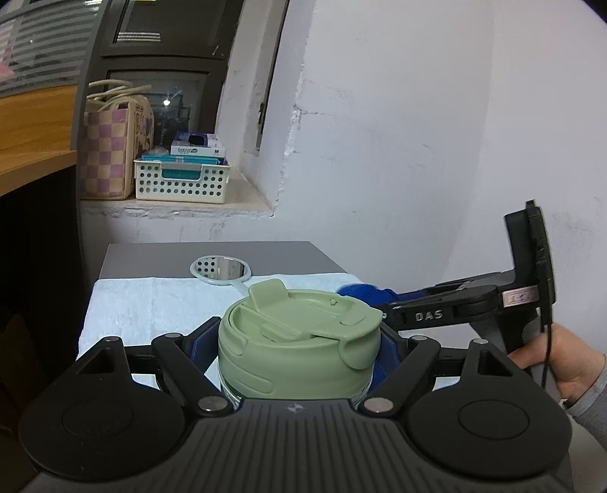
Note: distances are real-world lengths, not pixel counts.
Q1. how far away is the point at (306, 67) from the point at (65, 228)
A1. 0.573 m

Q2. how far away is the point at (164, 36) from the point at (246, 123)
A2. 0.652 m

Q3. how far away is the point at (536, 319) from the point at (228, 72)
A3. 1.421 m

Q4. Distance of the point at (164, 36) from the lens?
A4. 0.959 m

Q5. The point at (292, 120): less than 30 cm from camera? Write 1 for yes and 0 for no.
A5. 0

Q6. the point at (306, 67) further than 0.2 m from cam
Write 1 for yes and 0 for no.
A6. 1

